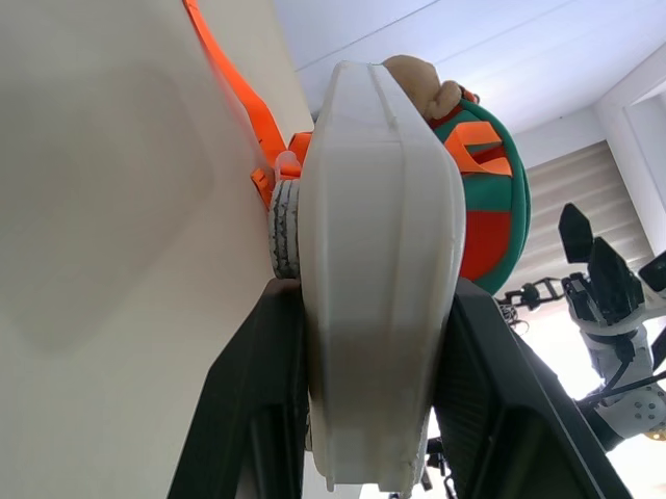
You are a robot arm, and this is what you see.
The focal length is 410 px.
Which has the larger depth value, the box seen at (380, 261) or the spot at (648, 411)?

The spot at (648, 411).

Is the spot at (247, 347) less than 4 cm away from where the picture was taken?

No.

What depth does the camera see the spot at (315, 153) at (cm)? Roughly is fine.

6 cm.

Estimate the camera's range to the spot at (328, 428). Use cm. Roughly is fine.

8 cm.

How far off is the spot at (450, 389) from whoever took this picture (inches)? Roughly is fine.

3 in.

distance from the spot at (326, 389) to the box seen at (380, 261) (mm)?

27 mm.

